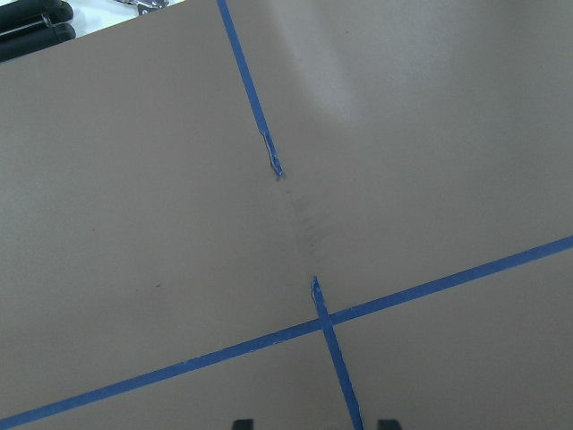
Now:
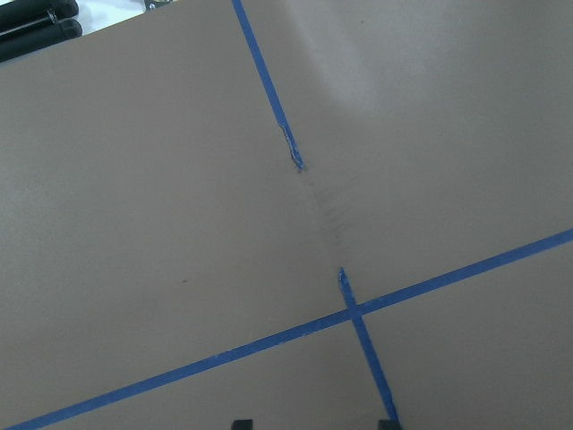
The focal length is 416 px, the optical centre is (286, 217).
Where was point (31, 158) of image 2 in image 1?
[15, 158]
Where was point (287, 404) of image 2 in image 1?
[254, 413]
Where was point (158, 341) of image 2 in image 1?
[129, 345]
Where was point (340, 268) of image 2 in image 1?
[314, 276]
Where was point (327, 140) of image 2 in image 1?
[306, 148]
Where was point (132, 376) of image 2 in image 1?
[100, 379]
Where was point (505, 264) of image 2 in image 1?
[480, 278]
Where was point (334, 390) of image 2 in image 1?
[302, 400]
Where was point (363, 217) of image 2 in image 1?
[339, 226]
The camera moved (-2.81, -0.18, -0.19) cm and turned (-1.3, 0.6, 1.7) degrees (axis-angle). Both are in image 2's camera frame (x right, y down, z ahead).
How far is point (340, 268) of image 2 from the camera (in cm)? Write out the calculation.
Same point in image 1: (314, 276)
Lens distortion: small
Without the rotation = (314, 276) rotated by (1.3, -0.6, -1.7) degrees = (311, 266)
Disparity in x = 311 - 340 = -29 px
Pixels from centre = 311 - 286 = 25 px
Depth = (focal length * move right - pixels from centre * move ahead) / disparity = (416 * (-2.81) - 25 * (-0.19)) / (-29) = (-1168.96 - (-4.75)) / (-29) = -1164.21 / (-29) = 40.1 cm
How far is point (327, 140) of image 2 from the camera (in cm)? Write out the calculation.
Same point in image 1: (306, 148)
Lens distortion: small
Without the rotation = (306, 148) rotated by (1.3, -0.6, -1.7) degrees = (300, 138)
Disparity in x = 300 - 327 = -27 px
Pixels from centre = 300 - 286 = 14 px
Depth = (focal length * move right - pixels from centre * move ahead) / disparity = (416 * (-2.81) - 14 * (-0.19)) / (-27) = (-1168.96 - (-2.66)) / (-27) = -1166.3 / (-27) = 43.2 cm
